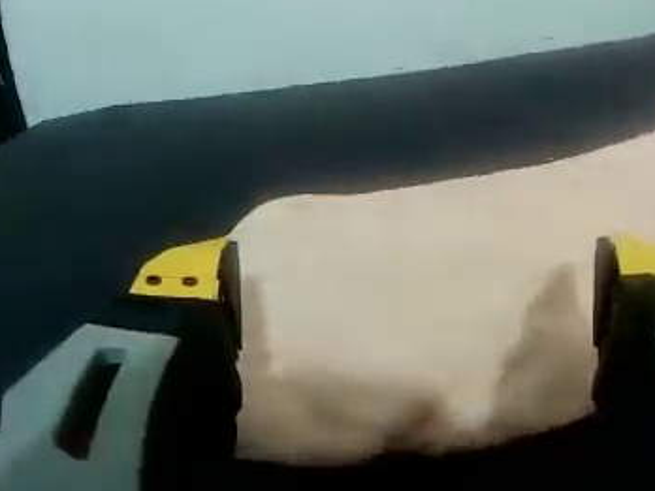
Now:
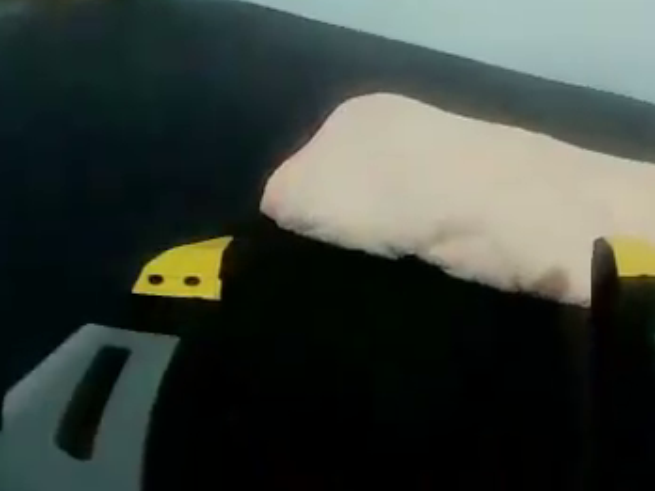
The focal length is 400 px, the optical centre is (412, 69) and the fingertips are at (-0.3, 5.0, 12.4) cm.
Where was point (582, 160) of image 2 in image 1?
[540, 181]
